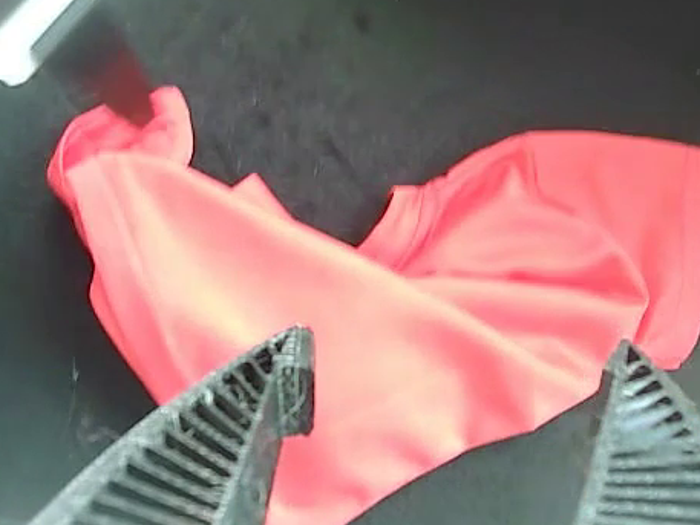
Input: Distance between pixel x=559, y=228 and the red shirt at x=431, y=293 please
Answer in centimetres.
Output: About 7.7 centimetres, straight-line.
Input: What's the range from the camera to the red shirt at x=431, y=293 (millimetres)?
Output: The red shirt at x=431, y=293 sits about 329 millimetres away.
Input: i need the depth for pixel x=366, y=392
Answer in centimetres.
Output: The camera is 31.5 centimetres from pixel x=366, y=392.
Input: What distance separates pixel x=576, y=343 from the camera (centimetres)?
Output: Approximately 34.1 centimetres.
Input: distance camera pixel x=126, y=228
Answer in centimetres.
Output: 30.5 centimetres, roughly.
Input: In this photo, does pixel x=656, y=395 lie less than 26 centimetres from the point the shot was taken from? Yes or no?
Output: yes
